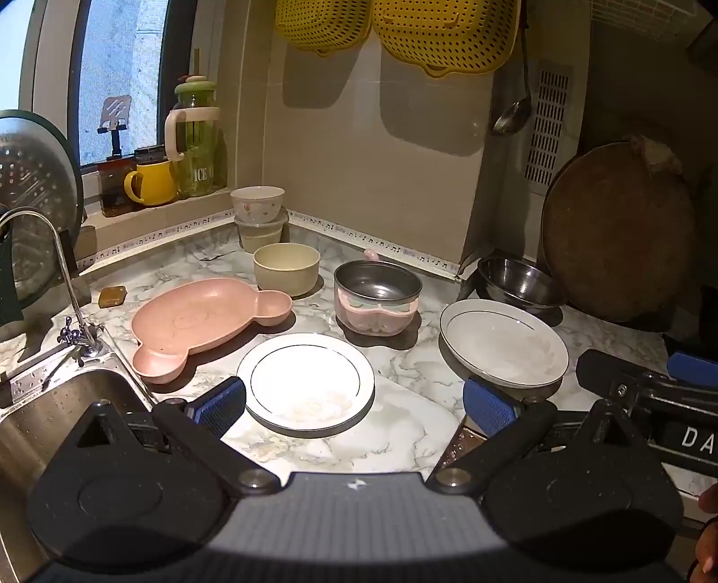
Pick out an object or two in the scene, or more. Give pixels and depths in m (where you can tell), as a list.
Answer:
- pink steel-lined bowl [375, 295]
- pink bear-shaped plate [202, 321]: 0.467 m
- steel bowl [518, 282]: 0.650 m
- white bowl [256, 204]: 0.624 m
- round wooden board [619, 233]: 0.513 m
- cream bowl [287, 267]

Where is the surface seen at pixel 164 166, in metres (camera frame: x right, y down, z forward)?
(-0.369, -0.254, 0.534)

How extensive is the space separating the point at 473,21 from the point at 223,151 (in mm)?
584

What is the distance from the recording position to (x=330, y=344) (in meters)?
0.440

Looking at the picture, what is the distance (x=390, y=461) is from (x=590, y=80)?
0.836 meters

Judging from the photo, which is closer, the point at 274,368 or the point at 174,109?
the point at 274,368

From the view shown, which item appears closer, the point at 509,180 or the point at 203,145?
the point at 203,145

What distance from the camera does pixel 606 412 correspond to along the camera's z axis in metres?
0.074

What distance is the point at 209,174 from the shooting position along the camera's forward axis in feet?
2.071

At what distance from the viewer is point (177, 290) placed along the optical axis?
48.2 cm

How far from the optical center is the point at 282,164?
698 millimetres

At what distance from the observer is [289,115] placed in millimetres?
635

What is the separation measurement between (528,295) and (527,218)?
0.589 ft

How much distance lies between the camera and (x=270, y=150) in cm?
70.3

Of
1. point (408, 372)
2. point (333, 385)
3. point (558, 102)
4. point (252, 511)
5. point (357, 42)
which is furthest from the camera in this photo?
point (558, 102)

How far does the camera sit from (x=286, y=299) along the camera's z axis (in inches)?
19.41

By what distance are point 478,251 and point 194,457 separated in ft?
2.179

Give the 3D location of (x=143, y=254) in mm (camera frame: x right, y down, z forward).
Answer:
(-409, -84, 550)
